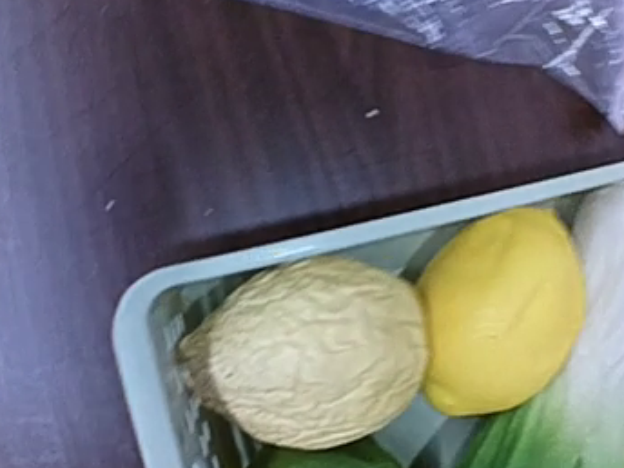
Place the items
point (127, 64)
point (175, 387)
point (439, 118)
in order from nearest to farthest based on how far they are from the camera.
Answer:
point (175, 387), point (127, 64), point (439, 118)

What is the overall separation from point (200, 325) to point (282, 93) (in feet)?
0.351

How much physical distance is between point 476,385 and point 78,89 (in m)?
0.199

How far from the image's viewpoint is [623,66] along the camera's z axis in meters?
0.259

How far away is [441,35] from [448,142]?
5.5 cm

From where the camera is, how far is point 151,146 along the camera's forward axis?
0.821ft

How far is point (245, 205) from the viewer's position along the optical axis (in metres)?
0.256

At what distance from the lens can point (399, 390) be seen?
20.4 centimetres

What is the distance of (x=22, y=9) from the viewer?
24.1cm

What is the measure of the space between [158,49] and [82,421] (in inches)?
6.39

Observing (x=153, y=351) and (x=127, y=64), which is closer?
(x=153, y=351)

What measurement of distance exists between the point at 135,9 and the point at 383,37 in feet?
0.367

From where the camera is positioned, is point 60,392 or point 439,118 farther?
point 439,118

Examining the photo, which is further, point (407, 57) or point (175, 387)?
point (407, 57)

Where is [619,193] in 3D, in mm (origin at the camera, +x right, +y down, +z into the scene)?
(128, -16, 235)

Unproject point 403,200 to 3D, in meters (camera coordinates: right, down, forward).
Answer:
(0.040, -0.015, 0.267)

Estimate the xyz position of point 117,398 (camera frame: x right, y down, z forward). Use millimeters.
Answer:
(-83, 70, 247)

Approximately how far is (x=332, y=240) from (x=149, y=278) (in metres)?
0.054

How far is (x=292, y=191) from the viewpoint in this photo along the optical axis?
0.259 meters

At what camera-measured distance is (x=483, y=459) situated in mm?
226

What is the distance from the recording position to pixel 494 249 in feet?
0.716

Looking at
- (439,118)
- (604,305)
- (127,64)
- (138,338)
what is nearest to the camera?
(138,338)

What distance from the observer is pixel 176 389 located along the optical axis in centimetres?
19.1
